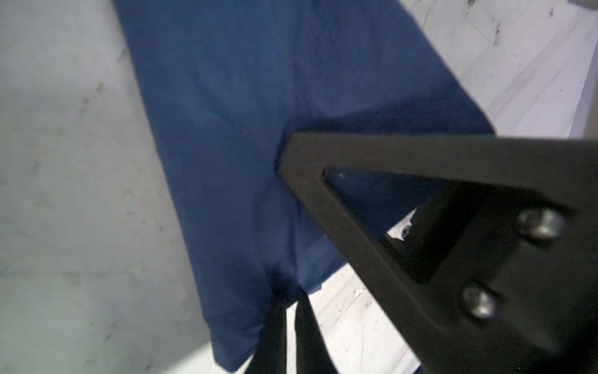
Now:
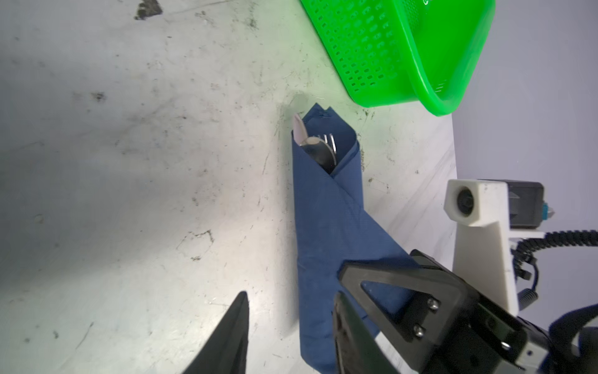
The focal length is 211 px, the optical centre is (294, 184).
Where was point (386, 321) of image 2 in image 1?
moved
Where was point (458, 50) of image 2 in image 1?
out of view
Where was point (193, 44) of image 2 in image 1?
out of view
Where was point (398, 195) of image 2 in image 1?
[509, 56]
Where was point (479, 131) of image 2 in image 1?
out of view
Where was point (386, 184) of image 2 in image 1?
[497, 22]
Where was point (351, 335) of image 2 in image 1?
on the gripper
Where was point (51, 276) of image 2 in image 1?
out of view
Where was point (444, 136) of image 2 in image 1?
out of view
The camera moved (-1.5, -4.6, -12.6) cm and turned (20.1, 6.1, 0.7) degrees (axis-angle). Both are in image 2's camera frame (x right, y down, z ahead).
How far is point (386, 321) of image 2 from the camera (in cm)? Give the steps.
Same point in image 1: it moved, so can't triangulate
Estimated depth ~ 15.6 cm
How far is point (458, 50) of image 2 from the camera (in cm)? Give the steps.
Same point in image 1: out of view, so can't triangulate
Estimated depth ~ 27.4 cm
